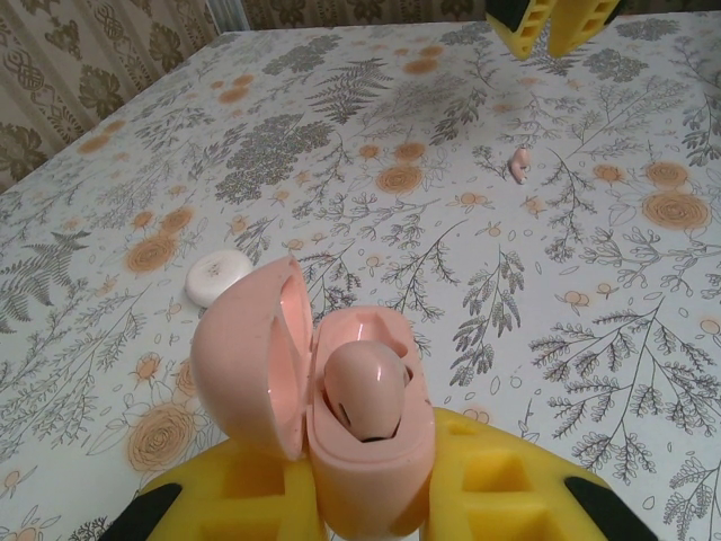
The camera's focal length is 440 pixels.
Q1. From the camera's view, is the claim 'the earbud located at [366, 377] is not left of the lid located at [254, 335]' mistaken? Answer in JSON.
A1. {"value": "no"}

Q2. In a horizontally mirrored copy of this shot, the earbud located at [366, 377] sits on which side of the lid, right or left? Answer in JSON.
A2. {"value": "left"}

